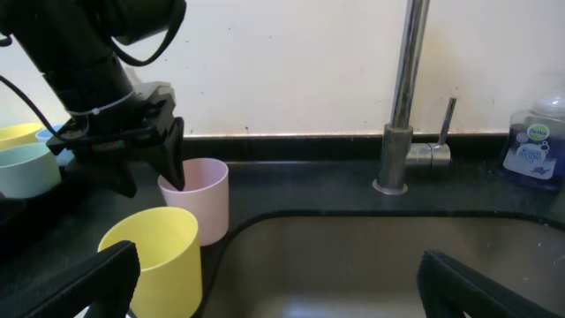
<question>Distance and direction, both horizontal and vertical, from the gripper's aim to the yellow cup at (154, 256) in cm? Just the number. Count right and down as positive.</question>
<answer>-11.8, +12.8</answer>
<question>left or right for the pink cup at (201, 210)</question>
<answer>left</answer>
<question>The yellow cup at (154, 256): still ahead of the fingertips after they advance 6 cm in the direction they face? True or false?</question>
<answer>True</answer>
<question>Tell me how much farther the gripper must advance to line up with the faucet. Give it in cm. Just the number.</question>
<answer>28.3</answer>
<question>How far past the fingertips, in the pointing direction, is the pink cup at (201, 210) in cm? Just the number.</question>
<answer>16.7</answer>
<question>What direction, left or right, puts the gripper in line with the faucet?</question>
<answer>right</answer>
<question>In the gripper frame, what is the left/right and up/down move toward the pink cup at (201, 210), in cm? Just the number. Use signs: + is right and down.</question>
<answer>-8.6, +11.4</answer>
